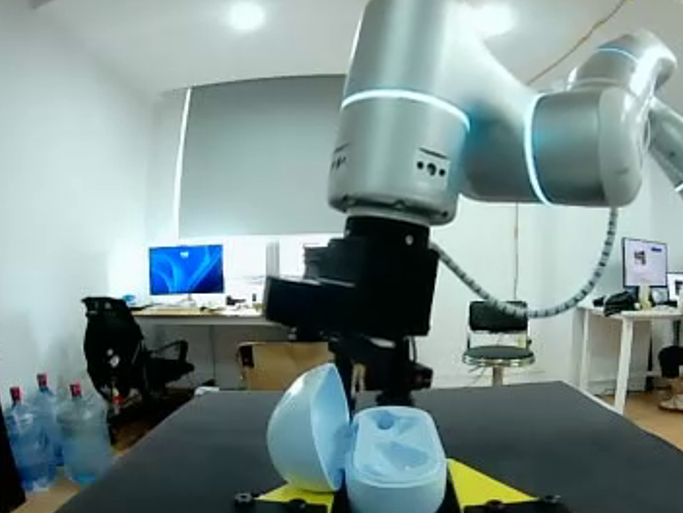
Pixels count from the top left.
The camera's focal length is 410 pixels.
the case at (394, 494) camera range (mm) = 81
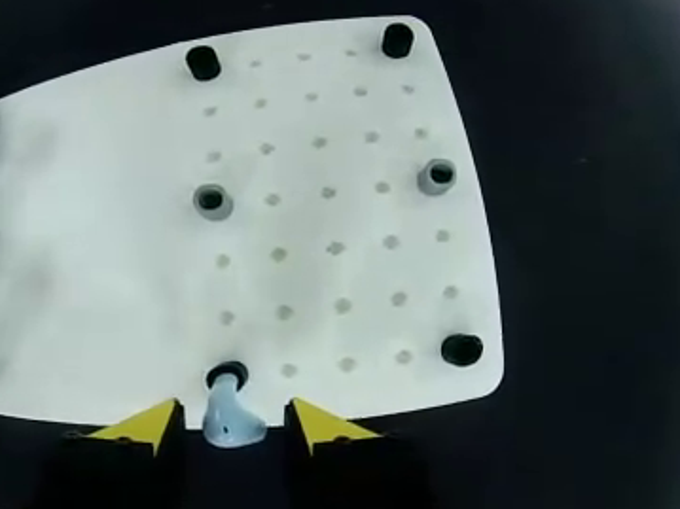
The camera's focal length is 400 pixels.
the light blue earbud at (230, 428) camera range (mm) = 97
